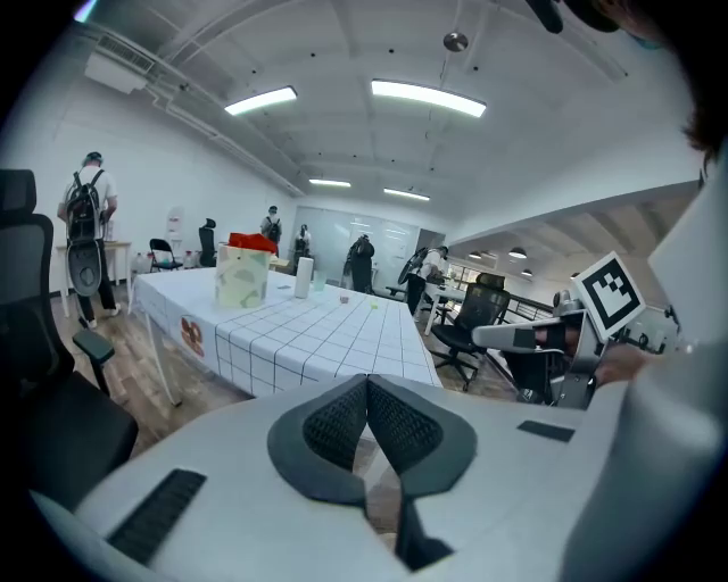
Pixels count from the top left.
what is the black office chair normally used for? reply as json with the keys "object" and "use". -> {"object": "office chair", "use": "sitting on, usually at a desk"}
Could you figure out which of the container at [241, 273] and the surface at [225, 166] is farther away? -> The surface at [225, 166] is further.
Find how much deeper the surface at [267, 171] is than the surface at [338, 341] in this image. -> It's 3.12 metres farther away.
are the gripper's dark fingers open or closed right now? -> they look closed, with the tips touching.
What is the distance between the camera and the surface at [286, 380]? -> Depth: 0.33 metres.
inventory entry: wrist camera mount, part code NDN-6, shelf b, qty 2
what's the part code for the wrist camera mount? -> NDN-6
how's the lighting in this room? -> bright, from ceiling lights
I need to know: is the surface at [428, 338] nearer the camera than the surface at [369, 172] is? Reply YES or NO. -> YES
